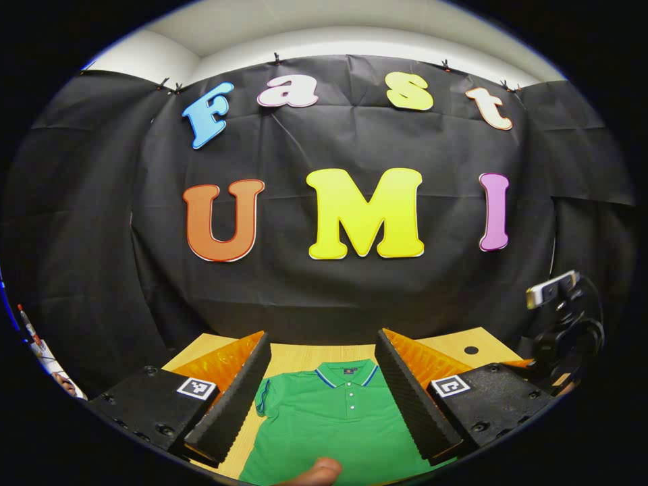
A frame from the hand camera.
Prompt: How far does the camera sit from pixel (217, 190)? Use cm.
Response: 65.5

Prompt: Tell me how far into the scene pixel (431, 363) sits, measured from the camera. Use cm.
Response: 8.8

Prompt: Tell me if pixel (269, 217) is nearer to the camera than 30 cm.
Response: Nope

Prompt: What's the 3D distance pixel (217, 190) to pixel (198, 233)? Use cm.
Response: 17.9

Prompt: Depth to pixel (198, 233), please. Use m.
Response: 0.648

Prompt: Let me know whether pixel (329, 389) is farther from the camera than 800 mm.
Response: Nope

